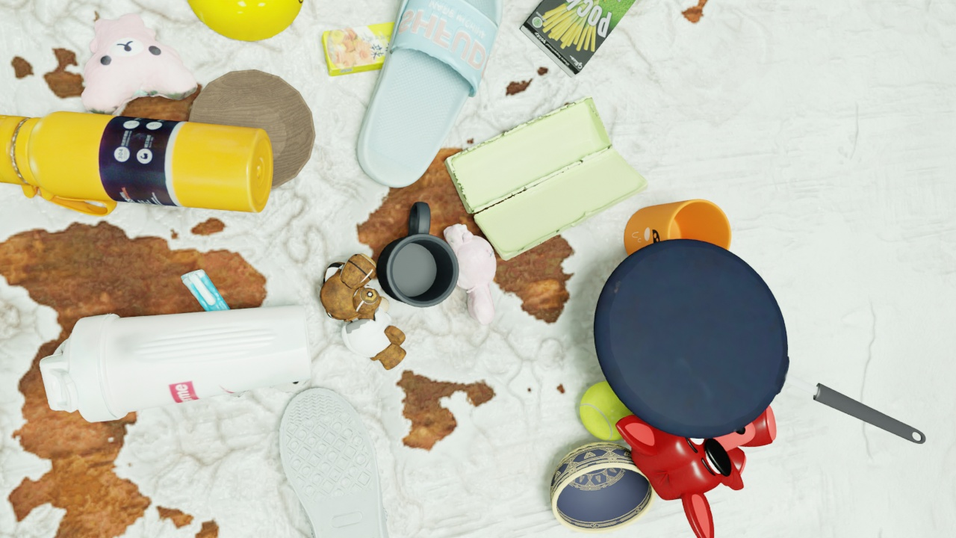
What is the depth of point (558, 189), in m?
0.72
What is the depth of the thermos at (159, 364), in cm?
62.4
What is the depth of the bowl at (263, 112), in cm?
67.3
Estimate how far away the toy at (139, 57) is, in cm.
63.5
